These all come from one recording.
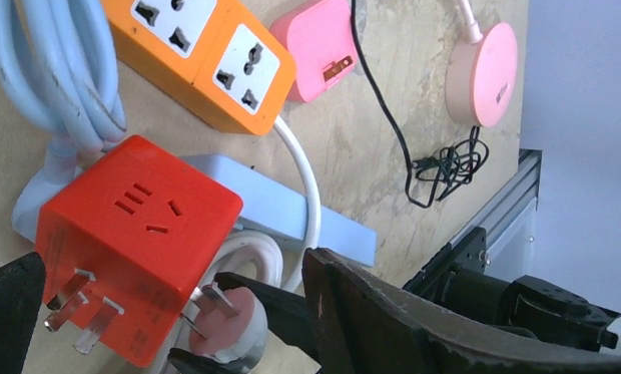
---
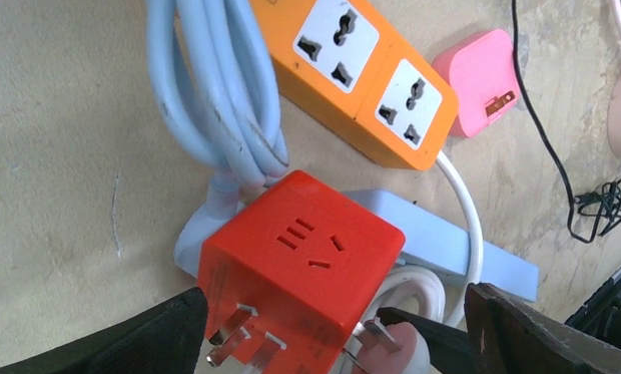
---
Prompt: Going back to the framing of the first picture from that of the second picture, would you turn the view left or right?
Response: Right

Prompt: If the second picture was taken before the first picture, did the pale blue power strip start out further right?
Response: Yes

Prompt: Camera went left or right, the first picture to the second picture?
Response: Left

